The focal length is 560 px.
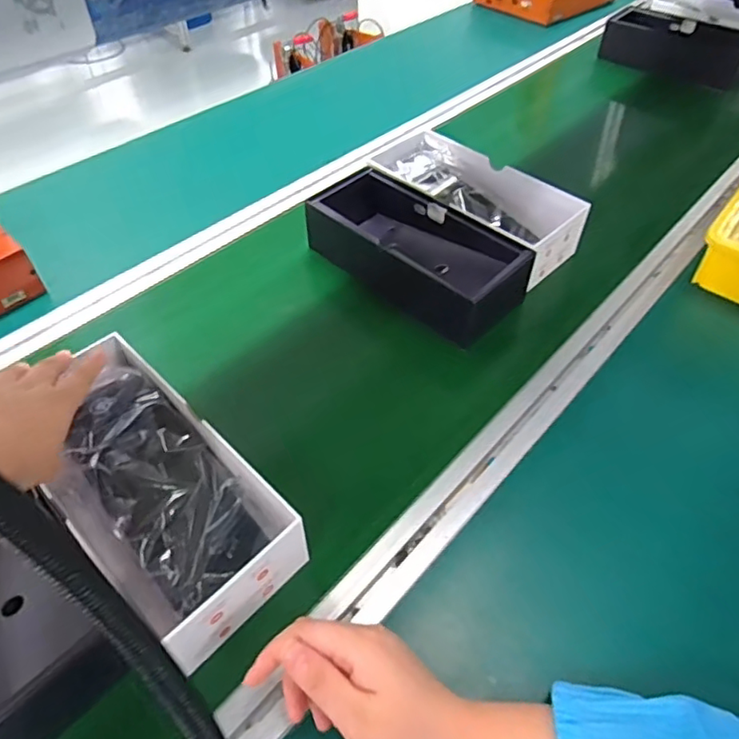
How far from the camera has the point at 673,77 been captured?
1.05 m

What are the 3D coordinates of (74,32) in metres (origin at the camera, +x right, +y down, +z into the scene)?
(-0.120, -0.137, 0.218)

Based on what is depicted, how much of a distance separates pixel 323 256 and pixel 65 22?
1.614 feet

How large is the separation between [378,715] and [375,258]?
0.43 metres

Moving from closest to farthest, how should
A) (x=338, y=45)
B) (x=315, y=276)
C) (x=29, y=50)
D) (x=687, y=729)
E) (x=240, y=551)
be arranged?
(x=29, y=50)
(x=687, y=729)
(x=240, y=551)
(x=315, y=276)
(x=338, y=45)

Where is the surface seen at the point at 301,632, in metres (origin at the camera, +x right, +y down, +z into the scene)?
(-0.042, 0.160, 0.361)

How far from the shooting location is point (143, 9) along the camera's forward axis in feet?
0.85

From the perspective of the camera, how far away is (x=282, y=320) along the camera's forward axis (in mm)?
652

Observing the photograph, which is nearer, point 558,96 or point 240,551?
point 240,551

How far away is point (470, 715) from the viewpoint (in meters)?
0.36

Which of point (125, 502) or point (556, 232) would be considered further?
point (556, 232)

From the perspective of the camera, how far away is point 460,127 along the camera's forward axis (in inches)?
53.46

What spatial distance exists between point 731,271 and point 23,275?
776 mm

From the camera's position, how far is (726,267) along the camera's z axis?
0.60m

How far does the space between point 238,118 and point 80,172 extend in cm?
35.7

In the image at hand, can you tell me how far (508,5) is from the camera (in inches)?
47.89

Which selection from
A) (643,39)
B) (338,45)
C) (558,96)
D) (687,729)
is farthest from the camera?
(338,45)

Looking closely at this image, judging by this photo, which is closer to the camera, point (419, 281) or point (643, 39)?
point (419, 281)

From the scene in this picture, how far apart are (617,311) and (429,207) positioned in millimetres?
246

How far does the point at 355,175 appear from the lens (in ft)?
2.29

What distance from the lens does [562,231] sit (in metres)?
0.64

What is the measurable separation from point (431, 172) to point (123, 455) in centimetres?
50.2

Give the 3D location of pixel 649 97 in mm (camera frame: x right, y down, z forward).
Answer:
(559, -547, 1092)
